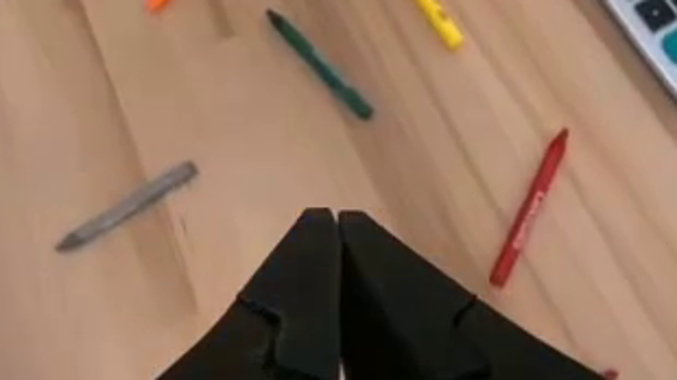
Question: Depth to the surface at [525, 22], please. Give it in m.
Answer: ~0.392 m.

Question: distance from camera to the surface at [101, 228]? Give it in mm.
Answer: ~384 mm.

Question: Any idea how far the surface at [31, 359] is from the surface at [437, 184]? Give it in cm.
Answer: ~23.5 cm.

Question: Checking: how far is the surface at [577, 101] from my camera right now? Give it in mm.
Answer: ~379 mm.

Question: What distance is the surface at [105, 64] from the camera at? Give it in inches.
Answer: ~16.2 in.

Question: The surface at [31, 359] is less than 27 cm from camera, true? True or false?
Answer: False.

